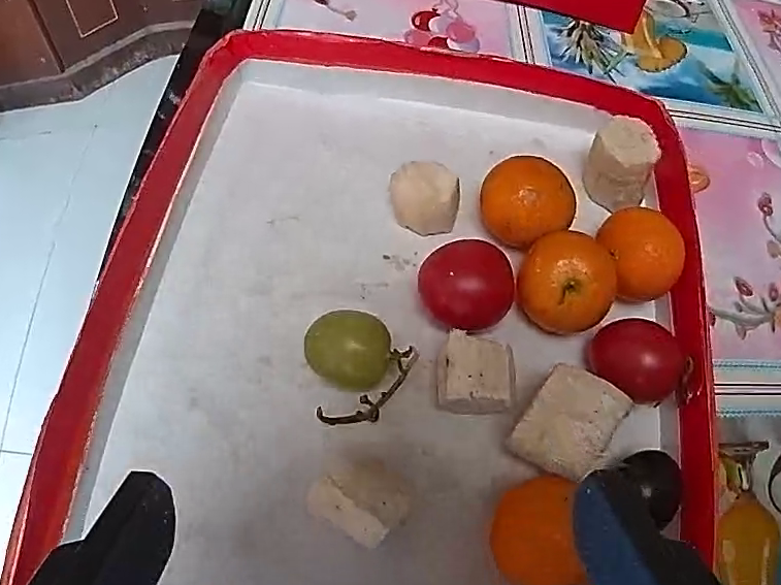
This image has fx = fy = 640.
Input: If this photo were printed and then turned round through a full circle, which side would the orange seen at (526, 198) be on, right or left?
Output: right
Input: Suppose two copies of the orange seen at (526, 198) slid sideways at the same speed in opposite directions. Which way, left or right, is the one that exits the photo last going?
Output: left
